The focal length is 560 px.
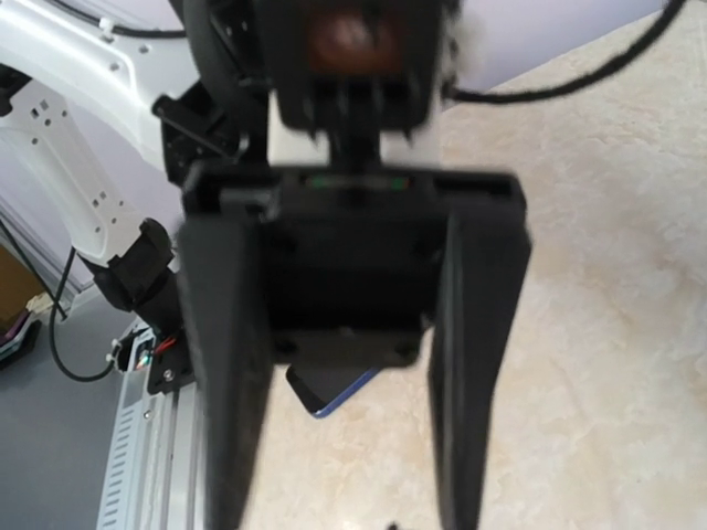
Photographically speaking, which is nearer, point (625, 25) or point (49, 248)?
point (625, 25)

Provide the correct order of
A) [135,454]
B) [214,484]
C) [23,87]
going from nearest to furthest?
[214,484] < [23,87] < [135,454]

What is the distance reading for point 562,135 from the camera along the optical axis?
0.56 m

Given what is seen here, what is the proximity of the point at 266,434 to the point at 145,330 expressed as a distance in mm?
287

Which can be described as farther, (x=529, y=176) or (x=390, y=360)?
(x=529, y=176)

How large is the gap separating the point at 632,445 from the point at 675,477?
0.03 m

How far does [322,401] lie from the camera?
46.0 cm

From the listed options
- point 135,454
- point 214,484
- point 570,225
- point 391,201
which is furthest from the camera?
point 135,454

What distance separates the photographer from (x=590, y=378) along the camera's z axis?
14.49 inches

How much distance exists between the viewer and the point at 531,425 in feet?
1.20

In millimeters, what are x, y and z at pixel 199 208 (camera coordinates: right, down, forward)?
(-44, -17, 162)

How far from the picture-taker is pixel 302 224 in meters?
0.15

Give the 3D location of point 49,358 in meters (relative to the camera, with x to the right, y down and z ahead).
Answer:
(-0.432, 0.134, 0.753)

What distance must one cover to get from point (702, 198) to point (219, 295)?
1.444 ft

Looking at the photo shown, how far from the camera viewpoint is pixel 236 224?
0.14 meters

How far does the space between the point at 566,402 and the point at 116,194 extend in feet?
1.38

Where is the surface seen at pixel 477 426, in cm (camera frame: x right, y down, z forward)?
(2.8, 3.5, 11.8)

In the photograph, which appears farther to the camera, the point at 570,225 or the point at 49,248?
the point at 49,248

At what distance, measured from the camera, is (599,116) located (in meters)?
0.56

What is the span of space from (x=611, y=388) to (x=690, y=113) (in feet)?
1.04

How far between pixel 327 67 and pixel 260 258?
0.06 m

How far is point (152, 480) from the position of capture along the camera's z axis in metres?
0.49

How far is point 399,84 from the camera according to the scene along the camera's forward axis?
11.4cm
